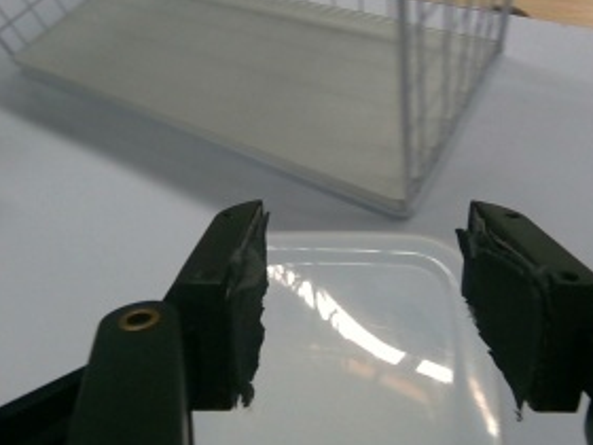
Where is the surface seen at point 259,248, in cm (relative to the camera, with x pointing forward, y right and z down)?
(9.5, -0.7, 0.5)

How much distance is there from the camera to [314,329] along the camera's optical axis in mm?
245

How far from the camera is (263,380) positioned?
0.777ft

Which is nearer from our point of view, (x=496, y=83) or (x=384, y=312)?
(x=384, y=312)

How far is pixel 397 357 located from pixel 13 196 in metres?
0.295

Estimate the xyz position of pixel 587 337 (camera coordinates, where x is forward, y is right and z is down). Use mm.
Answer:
(68, 45, 18)

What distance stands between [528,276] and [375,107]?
24.3 cm

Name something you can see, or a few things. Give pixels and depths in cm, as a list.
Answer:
- container [378,361]: 22.9 cm

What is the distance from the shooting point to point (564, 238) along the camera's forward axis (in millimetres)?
240

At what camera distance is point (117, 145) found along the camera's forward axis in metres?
0.355

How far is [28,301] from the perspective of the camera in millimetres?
295

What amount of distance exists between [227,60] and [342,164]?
145 mm

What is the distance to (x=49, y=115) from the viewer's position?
390mm

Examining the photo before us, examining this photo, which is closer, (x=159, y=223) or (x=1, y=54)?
(x=159, y=223)

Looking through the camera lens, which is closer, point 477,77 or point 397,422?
point 397,422

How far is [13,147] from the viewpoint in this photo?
378 millimetres

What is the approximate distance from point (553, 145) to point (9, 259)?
0.358 m

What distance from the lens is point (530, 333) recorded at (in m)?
0.072
